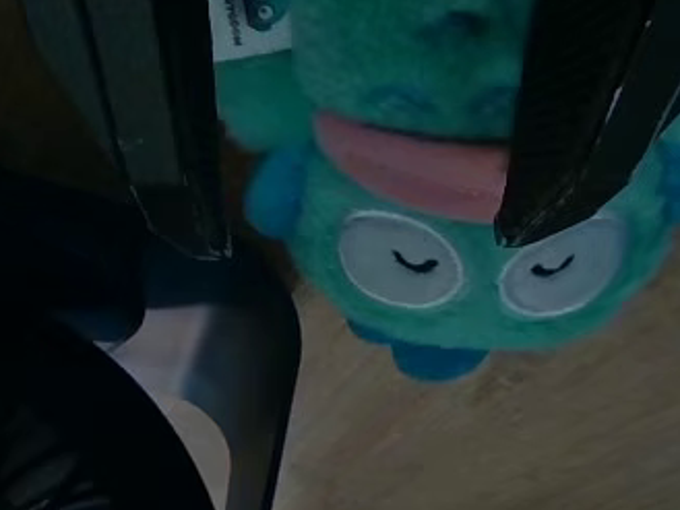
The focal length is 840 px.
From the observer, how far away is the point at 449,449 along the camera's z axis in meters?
0.258

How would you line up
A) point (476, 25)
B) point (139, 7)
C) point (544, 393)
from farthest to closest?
point (544, 393)
point (476, 25)
point (139, 7)

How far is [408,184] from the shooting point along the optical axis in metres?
0.122

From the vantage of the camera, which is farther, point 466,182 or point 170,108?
point 466,182

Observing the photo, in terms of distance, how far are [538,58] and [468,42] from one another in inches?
0.59

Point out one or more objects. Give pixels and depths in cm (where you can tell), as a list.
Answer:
- small white tag [244, 5]
- teal plush [455, 190]: 12.6 cm

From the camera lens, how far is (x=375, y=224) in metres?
0.142

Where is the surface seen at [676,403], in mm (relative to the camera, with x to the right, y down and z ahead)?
(91, 40, 229)

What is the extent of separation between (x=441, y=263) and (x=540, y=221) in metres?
0.044

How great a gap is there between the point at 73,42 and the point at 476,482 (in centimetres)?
23.2

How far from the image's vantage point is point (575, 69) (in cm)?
8.6

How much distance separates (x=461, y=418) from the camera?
0.243 m

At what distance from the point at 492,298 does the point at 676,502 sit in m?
0.164

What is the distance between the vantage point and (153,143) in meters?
0.081

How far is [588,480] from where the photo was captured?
10.45 inches

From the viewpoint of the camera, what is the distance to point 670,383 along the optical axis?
8.72 inches

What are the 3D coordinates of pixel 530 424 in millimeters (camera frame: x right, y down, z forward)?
(55, 49, 243)

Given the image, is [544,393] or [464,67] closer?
[464,67]
